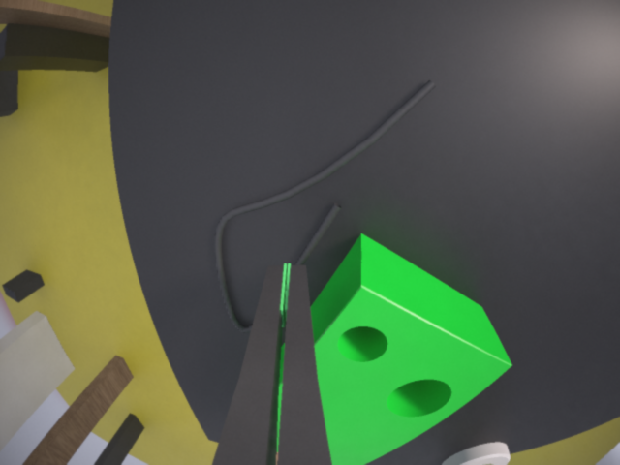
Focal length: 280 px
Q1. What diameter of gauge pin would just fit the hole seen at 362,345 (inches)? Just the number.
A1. 0.9

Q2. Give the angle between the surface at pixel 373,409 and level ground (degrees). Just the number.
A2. 0

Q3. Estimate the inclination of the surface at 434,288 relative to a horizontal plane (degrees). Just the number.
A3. 90

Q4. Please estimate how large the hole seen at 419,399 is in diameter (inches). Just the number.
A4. 1.4

